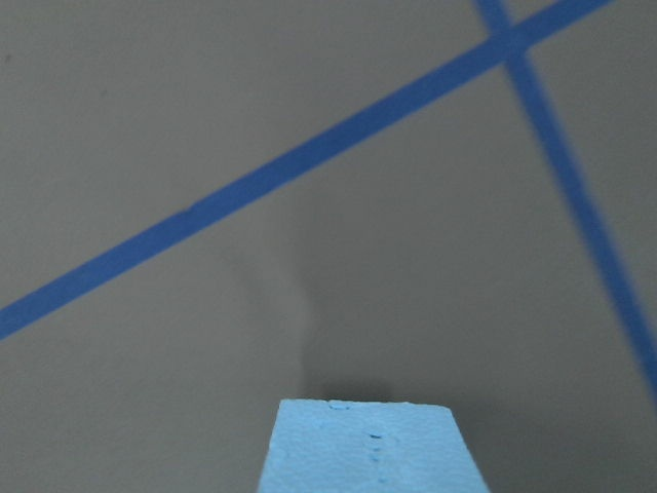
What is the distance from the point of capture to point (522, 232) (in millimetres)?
185

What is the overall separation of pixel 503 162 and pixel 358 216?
59 millimetres

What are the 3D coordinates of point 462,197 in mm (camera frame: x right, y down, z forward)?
(51, -19, 183)

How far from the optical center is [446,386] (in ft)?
0.615

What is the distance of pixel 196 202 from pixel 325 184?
49 millimetres

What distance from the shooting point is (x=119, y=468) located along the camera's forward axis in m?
0.182

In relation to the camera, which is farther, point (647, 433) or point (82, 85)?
point (647, 433)

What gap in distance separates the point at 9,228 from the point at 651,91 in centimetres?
24.9

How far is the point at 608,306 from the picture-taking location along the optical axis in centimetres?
18.9

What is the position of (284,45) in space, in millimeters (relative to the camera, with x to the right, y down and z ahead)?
(-16, -75, 176)

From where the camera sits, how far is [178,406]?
0.182m

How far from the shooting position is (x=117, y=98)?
17.3 centimetres

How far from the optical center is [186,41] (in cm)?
17.3

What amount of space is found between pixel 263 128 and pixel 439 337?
4.11 inches

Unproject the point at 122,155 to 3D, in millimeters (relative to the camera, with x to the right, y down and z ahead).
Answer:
(-76, -34, 175)

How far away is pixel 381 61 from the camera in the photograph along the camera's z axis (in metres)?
0.178

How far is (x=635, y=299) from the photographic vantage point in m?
0.189

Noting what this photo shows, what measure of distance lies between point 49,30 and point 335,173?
0.376ft

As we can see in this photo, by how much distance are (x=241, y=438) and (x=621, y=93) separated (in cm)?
19.8
